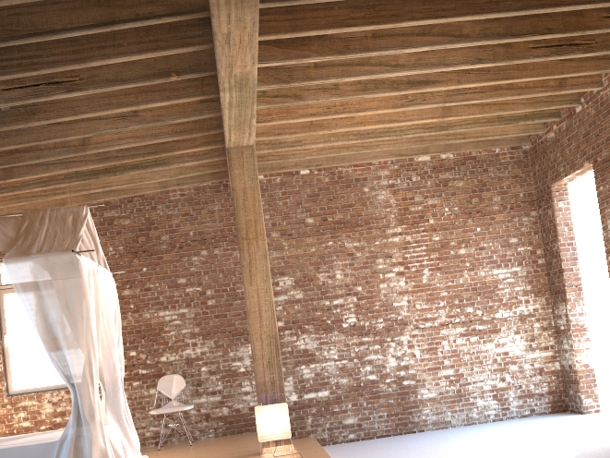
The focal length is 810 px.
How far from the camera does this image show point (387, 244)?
36.1 feet

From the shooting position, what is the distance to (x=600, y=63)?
8405mm

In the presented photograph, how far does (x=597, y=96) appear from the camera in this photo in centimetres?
915

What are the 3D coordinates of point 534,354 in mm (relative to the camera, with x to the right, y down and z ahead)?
(3130, 1696, 10911)

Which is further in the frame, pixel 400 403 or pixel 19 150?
pixel 400 403

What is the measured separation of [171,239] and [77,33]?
5335 mm

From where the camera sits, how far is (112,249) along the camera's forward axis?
35.3 ft

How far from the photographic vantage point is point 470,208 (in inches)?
440

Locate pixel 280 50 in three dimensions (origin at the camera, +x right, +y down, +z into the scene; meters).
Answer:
(-0.21, -1.48, 6.96)

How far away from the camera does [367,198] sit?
11.1 metres

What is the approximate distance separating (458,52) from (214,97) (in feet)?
7.73

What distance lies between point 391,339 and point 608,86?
414cm

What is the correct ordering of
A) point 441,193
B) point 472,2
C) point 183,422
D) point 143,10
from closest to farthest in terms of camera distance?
point 143,10 < point 472,2 < point 183,422 < point 441,193

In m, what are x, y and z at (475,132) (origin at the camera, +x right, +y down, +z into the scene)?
(2.21, -1.24, 10.66)

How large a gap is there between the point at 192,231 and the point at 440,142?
3441mm

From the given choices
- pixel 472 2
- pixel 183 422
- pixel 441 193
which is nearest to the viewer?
pixel 472 2

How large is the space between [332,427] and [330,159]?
359cm

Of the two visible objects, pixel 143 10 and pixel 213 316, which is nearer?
pixel 143 10

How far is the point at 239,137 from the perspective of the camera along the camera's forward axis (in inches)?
317

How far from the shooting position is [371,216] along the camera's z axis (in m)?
11.1

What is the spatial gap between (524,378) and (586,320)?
1.14 metres

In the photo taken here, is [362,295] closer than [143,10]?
No

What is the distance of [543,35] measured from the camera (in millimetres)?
7145
